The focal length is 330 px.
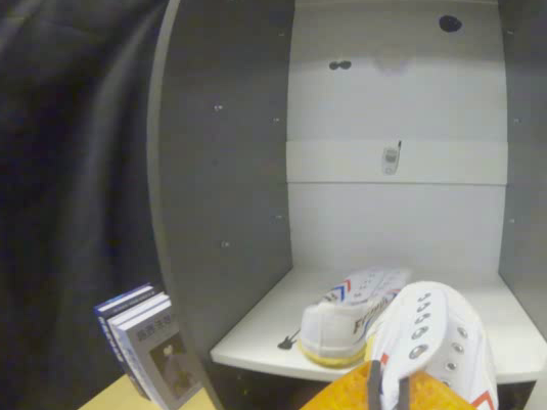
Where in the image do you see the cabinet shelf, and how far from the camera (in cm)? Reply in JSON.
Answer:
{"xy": [261, 328], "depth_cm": 35.7}

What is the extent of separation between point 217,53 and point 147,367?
57.1 cm

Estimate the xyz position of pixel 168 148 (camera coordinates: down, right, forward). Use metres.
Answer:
(-0.055, -0.095, 0.280)

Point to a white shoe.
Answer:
(435, 338)

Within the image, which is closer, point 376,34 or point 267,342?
point 267,342

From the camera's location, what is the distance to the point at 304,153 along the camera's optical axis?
0.53m

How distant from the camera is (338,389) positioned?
11.1 centimetres

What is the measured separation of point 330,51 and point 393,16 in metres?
0.13

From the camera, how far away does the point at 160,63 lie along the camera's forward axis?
255 mm

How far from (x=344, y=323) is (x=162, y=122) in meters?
0.25

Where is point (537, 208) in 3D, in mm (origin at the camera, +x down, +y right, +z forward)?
(-1, 283, 283)

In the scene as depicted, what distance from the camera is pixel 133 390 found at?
0.63 m

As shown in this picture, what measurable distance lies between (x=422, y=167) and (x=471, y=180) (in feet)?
0.26

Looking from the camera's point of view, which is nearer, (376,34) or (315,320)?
(315,320)

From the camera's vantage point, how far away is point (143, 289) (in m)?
0.66

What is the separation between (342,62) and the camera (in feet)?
1.62

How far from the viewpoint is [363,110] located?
1.610 ft

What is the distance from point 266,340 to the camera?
330 mm
